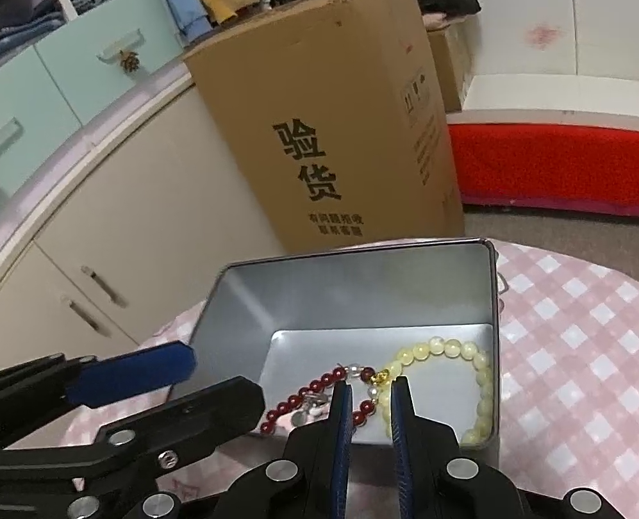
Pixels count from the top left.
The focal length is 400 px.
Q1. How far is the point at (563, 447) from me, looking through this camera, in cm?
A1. 14.4

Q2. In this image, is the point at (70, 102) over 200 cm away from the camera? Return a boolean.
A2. false

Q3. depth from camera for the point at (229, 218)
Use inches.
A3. 39.8

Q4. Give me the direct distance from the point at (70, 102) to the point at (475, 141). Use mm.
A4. 1045

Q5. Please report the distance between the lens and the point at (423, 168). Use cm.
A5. 85.1

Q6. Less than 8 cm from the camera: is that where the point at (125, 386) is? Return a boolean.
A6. false

